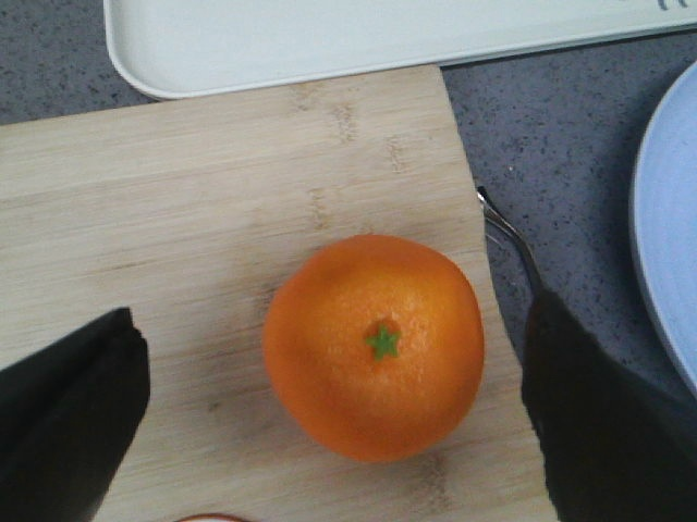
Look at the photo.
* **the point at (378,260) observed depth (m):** 0.172
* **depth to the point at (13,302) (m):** 0.210
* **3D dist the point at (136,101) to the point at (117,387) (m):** 0.198
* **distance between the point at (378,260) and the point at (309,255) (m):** 0.058
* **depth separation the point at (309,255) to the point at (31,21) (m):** 0.042
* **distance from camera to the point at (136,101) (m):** 0.253
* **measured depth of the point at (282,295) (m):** 0.184
